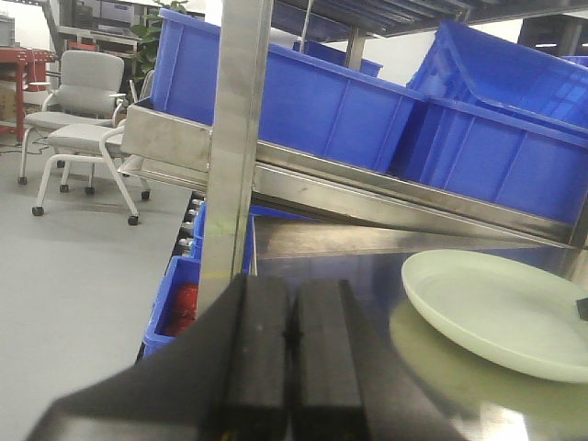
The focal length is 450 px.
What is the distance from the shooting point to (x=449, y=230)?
0.725 metres

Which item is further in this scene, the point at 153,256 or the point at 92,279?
the point at 153,256

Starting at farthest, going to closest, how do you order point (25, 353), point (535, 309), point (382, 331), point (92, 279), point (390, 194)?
1. point (92, 279)
2. point (25, 353)
3. point (390, 194)
4. point (535, 309)
5. point (382, 331)

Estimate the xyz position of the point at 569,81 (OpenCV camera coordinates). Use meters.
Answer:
(0.650, -0.271, 1.038)

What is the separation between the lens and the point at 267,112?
2.548 feet

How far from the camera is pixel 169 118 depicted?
64.3cm

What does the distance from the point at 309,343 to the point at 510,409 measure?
0.298 metres

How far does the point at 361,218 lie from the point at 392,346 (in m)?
0.345

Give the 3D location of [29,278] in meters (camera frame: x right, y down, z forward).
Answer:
(-0.962, 0.298, 1.735)

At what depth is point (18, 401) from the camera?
3.849ft

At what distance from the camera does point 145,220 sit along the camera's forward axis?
242.7cm

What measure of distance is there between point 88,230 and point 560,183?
2.029 m

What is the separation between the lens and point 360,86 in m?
0.790

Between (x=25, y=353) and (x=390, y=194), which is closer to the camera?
(x=390, y=194)

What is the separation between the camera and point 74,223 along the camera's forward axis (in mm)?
2270

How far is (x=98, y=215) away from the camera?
2.419m

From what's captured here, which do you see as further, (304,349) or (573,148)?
(573,148)

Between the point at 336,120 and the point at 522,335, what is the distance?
0.486 m

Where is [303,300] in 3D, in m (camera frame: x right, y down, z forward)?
(0.005, 0.022, 0.100)

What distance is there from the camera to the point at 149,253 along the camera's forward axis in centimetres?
208.9

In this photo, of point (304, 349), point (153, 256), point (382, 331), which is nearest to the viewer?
point (304, 349)

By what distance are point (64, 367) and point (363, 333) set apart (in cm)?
145.3

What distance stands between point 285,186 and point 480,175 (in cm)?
35.1
